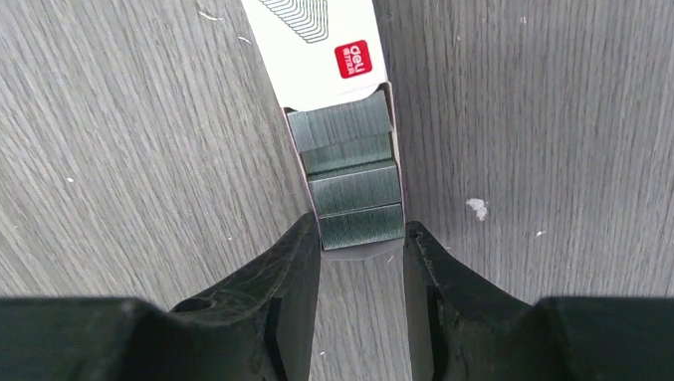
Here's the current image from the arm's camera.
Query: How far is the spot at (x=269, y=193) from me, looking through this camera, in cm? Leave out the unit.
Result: 14.7
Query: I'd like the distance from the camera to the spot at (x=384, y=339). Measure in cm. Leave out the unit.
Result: 18.2
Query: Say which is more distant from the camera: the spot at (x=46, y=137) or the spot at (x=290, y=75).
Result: spot at (x=46, y=137)
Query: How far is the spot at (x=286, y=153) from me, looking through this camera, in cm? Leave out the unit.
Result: 14.0
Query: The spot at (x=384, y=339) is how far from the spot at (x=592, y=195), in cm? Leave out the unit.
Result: 10.0
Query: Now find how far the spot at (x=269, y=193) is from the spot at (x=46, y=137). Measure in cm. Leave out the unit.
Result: 7.0
